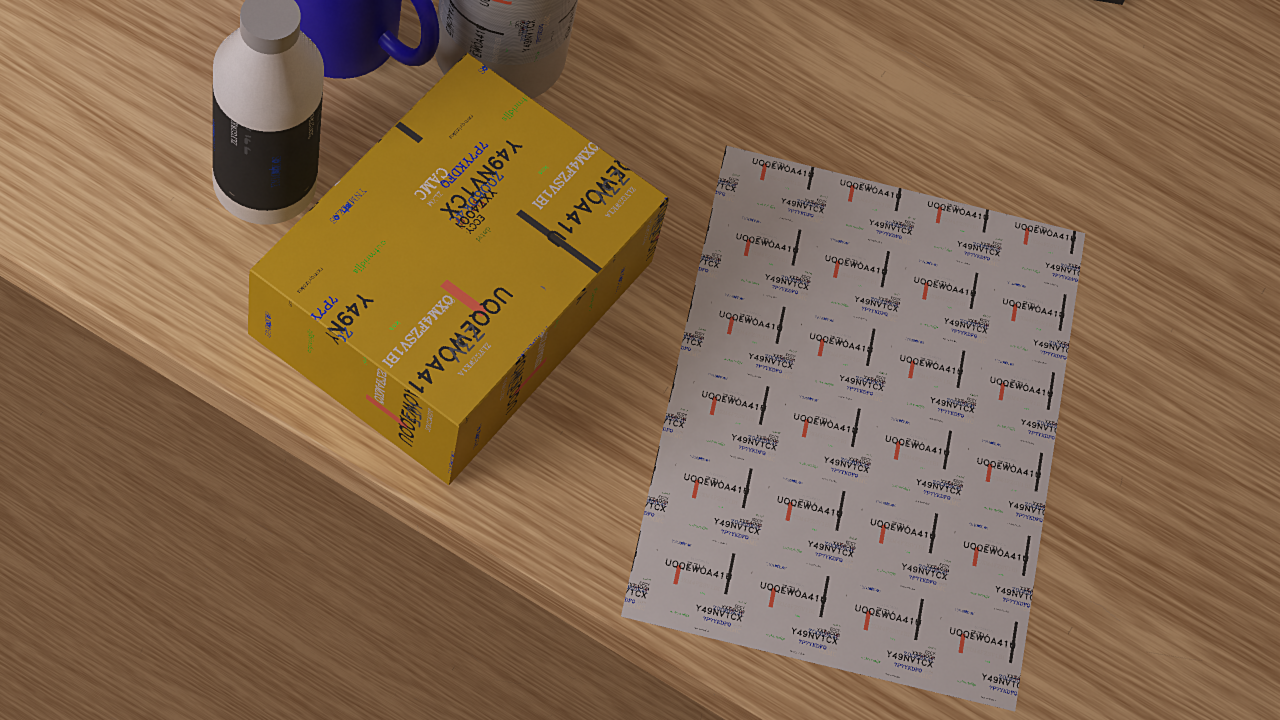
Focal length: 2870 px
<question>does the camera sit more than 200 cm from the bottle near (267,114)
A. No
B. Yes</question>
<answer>A</answer>
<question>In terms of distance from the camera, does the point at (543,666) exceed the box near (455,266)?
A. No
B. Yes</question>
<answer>B</answer>
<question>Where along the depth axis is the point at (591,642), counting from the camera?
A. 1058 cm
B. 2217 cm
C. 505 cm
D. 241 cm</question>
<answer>D</answer>
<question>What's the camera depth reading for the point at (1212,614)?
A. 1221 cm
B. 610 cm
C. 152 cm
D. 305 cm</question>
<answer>C</answer>
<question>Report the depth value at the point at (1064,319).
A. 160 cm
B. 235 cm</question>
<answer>A</answer>
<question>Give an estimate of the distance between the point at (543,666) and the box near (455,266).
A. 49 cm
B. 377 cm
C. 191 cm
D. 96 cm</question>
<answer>D</answer>
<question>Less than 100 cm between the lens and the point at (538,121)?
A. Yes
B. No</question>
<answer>B</answer>
